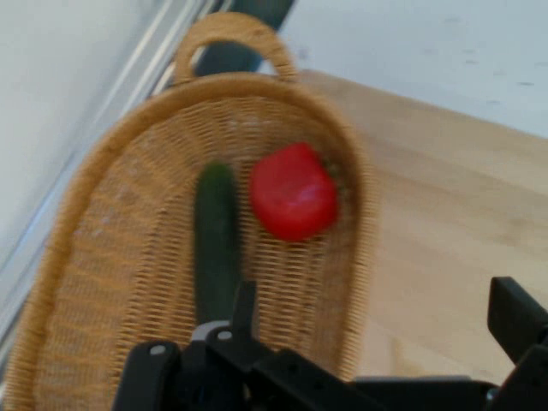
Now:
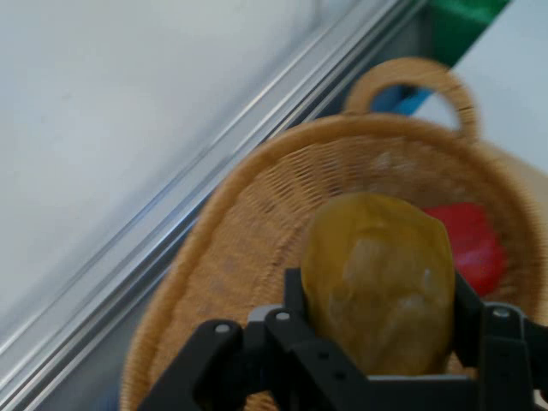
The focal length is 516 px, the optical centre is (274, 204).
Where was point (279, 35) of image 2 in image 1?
[119, 20]
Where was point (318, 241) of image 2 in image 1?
moved
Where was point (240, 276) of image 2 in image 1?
[115, 275]
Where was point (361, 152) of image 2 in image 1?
[204, 120]
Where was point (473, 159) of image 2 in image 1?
[299, 99]
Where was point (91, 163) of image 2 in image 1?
out of view
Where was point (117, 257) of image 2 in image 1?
[8, 287]
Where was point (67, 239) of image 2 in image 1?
out of view
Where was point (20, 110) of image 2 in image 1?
out of view
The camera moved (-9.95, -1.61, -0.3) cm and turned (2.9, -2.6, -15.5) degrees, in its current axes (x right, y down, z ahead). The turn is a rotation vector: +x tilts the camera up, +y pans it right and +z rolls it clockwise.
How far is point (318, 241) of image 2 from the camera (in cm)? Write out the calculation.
Match in image 1: it moved, so can't triangulate
Estimated depth ≈ 16.6 cm
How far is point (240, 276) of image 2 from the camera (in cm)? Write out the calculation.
Match in image 1: (115, 275)
Lens distortion: small
Corrected for the turn = (115, 275) rotated by (-2.9, 2.6, 15.5) degrees = (123, 259)
Parallax in x = 123 - 240 = -117 px
Pixels from centre = 123 - 274 = -151 px
Depth = (focal length × move right - pixels from centre × move ahead) / parallax = (516 × (-9.95) - (-151) × (-0.3)) / (-117) = (-5134.2 - 45.3) / (-117) = -5179.5 / (-117) = 44.3 cm
